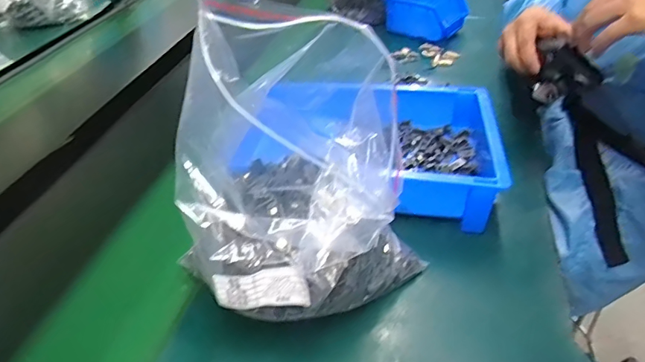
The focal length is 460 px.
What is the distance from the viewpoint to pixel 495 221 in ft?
1.702

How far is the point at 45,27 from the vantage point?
1.196 metres

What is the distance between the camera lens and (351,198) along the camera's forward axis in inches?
14.93

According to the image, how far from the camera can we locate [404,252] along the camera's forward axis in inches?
17.61

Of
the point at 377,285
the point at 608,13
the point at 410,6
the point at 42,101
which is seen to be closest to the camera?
the point at 377,285

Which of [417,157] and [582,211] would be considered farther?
[582,211]

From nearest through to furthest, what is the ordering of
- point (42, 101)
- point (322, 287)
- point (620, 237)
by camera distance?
point (322, 287)
point (620, 237)
point (42, 101)

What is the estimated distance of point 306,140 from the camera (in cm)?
42.6

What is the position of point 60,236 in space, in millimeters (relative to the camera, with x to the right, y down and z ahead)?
(-353, 75, 606)

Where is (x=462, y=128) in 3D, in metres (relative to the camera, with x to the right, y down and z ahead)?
(0.192, -0.072, 0.648)

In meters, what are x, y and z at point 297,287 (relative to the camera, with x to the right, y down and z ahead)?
(-0.019, 0.080, 0.345)

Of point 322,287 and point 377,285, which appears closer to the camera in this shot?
point 322,287

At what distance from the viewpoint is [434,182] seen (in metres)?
0.472

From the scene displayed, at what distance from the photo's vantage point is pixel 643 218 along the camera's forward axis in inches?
27.06

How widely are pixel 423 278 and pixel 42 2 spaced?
1219 mm

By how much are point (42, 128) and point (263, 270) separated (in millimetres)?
1428

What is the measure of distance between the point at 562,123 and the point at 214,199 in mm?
612

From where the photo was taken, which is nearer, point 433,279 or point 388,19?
point 433,279

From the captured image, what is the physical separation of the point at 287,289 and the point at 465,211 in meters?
0.235

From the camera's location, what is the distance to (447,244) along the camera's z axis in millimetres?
497

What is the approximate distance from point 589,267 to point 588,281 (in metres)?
0.025

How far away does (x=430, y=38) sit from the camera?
941 mm

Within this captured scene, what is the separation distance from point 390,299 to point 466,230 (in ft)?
0.414
